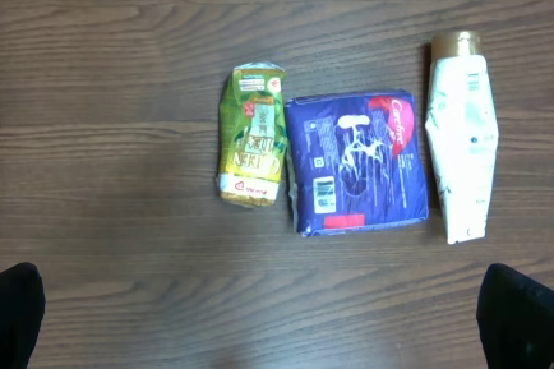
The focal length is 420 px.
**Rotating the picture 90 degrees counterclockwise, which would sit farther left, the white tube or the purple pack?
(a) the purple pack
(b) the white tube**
b

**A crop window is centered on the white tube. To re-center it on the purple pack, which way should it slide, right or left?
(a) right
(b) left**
b

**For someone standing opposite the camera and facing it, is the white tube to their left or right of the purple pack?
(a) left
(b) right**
a

